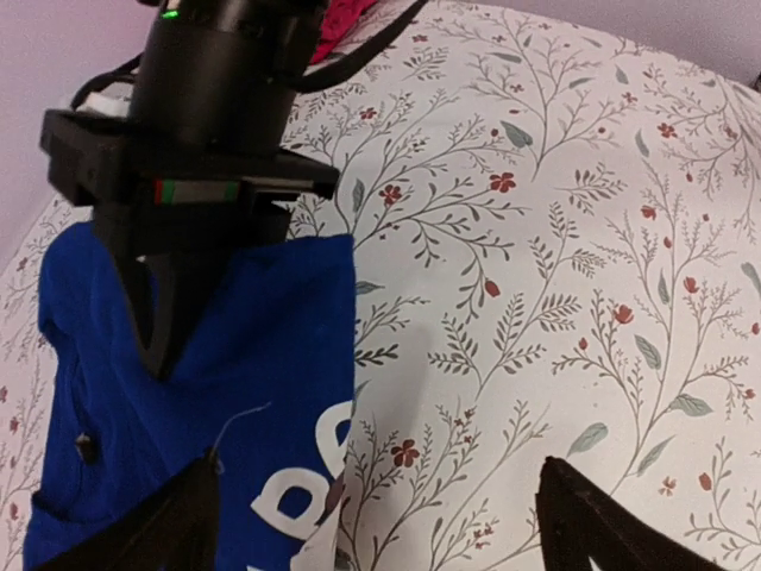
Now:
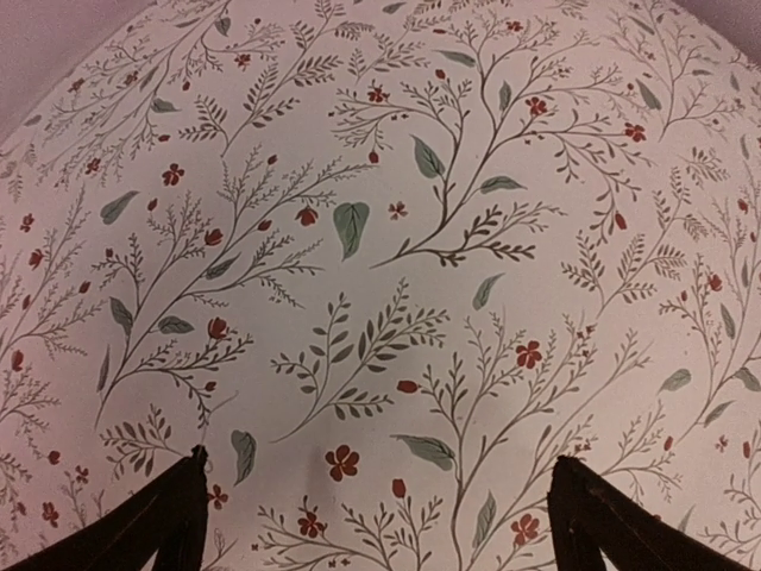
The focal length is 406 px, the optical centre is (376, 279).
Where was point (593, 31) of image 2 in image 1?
[452, 86]
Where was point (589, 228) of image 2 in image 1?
[455, 308]
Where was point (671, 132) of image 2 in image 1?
[546, 165]
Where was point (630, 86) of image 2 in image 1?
[495, 131]
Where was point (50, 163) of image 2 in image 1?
[12, 340]
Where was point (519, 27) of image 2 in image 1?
[372, 113]
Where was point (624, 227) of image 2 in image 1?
[497, 293]
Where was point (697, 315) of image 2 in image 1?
[604, 360]
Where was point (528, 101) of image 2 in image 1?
[382, 192]
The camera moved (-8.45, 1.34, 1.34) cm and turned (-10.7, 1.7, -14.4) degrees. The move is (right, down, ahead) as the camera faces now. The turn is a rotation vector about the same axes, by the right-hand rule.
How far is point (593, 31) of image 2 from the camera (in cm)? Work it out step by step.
Match in image 1: (452, 86)
Lens distortion: too large to triangulate
Depth ≈ 26.7 cm
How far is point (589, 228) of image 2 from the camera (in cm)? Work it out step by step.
Match in image 1: (455, 308)
Lens distortion: too large to triangulate
Depth ≈ 20.9 cm
